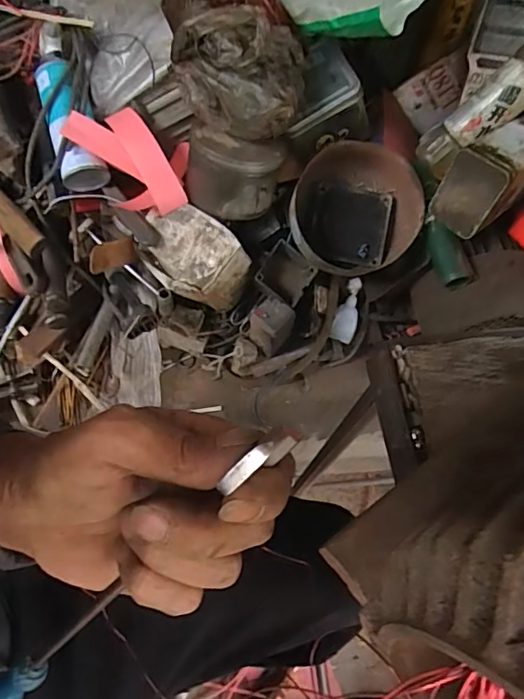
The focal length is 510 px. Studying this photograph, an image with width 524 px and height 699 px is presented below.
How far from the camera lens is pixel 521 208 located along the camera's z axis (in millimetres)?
753

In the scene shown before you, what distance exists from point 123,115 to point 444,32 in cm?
47.5

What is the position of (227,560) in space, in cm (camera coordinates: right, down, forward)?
(-1.5, 8.6, 20.3)

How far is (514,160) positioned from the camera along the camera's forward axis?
0.636m

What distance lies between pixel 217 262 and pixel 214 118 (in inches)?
7.13

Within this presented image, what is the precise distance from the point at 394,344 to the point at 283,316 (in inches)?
14.37

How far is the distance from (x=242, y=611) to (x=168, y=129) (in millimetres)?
651

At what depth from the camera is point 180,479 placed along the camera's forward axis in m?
0.204

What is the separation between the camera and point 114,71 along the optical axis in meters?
0.736

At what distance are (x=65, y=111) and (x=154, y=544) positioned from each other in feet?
2.318

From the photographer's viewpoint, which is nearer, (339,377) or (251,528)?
(251,528)

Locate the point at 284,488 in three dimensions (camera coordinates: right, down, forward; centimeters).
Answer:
(0.9, 5.6, 20.1)

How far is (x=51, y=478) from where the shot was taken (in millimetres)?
209

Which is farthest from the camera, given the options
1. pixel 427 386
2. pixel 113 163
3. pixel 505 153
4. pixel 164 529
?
pixel 113 163

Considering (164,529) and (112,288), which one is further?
(112,288)

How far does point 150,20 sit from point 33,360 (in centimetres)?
50.8

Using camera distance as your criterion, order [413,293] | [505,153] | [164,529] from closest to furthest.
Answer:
[164,529]
[505,153]
[413,293]

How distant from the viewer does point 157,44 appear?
70.0cm

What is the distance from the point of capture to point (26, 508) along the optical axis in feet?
0.739

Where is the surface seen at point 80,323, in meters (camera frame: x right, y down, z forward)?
(-0.296, -0.040, 0.812)

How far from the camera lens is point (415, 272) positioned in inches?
30.79

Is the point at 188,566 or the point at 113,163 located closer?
the point at 188,566

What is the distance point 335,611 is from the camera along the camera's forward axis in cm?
45.6
